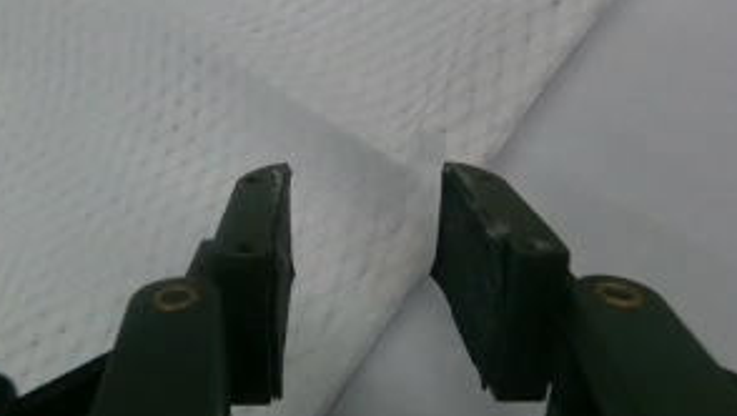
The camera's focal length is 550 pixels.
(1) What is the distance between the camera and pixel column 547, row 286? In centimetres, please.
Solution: 7.4 centimetres
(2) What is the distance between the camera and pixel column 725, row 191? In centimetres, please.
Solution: 13.0 centimetres
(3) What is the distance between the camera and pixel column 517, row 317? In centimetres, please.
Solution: 7.4 centimetres
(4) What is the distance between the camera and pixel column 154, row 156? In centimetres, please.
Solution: 15.4 centimetres
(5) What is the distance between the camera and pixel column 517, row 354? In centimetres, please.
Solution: 7.6 centimetres
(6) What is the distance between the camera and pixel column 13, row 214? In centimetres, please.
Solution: 15.6 centimetres
